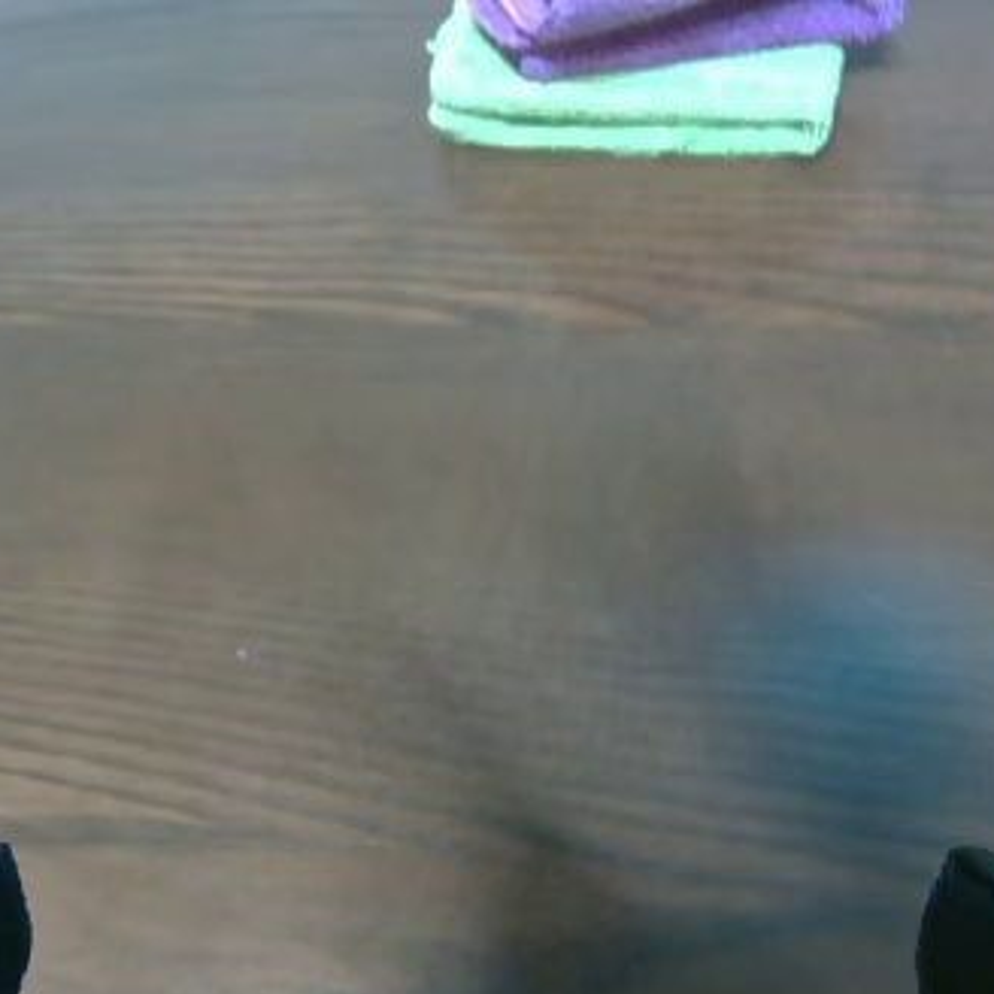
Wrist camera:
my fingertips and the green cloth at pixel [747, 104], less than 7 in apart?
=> no
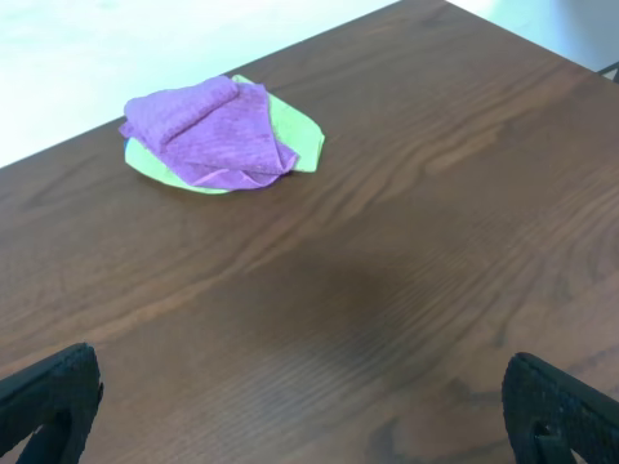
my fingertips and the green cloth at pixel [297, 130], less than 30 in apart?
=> yes
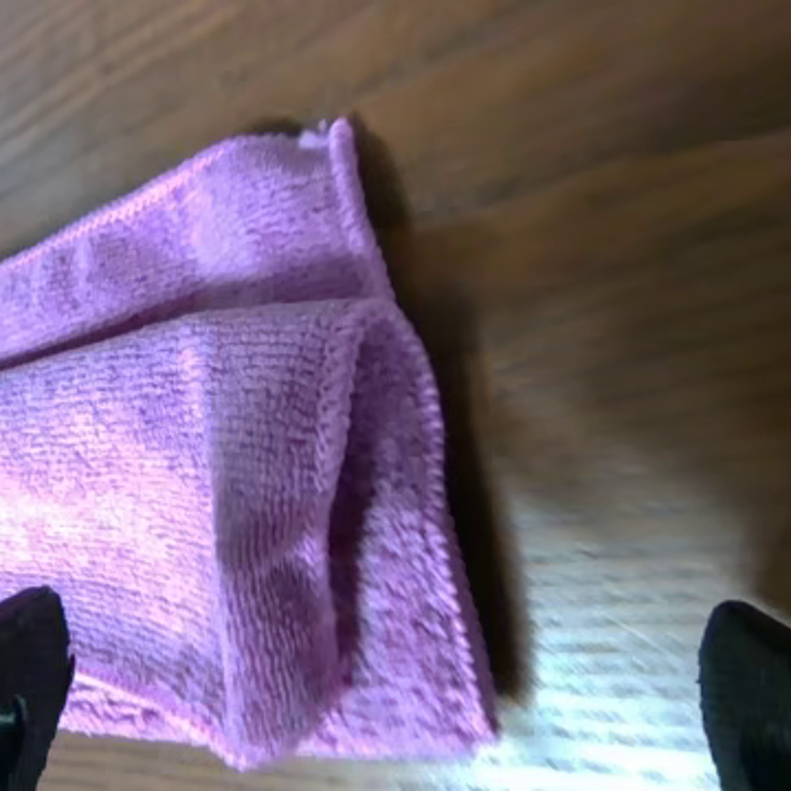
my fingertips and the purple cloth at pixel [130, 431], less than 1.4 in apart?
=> no
